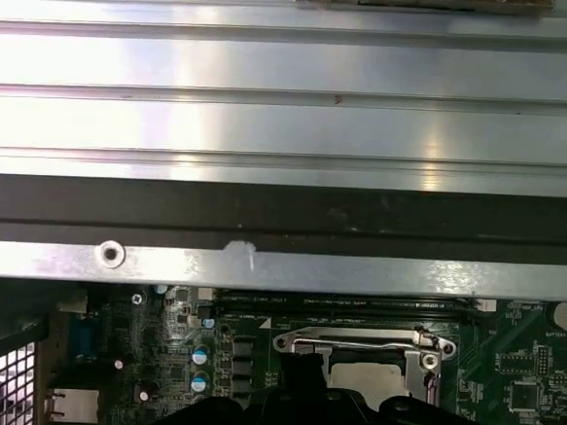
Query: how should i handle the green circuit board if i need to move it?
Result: hold it by its edges and ground yourself first so static doesn't damage the parts.
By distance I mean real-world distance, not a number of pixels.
Query: Measure how far pixel <130, 73> and pixel <160, 368> are from each other.
Result: 18 cm
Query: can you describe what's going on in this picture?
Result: a green circuit board with a metal processor socket sits at the bottom of the view, partly hidden by a dark gripper. above it is a metal rail with a round hole, then a dark strip and a wide, shiny ribbed metal surface.
Query: what's the real distance pixel <473, 238> to the cpu near <382, 379>
Result: 16 cm
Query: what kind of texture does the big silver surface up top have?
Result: long straight ridges and grooves
Query: In terms of distance from the camera, by what margin does pixel <130, 73> exceed the cpu near <382, 379>?
Result: 4 cm
